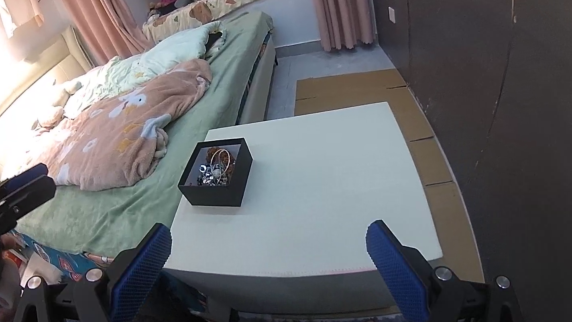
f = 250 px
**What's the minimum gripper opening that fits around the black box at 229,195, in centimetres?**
12.5 cm.

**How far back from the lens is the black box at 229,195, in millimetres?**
406 mm.

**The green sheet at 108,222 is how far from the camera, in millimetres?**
487 mm.

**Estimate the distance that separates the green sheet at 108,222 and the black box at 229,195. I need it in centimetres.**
34.2 cm.

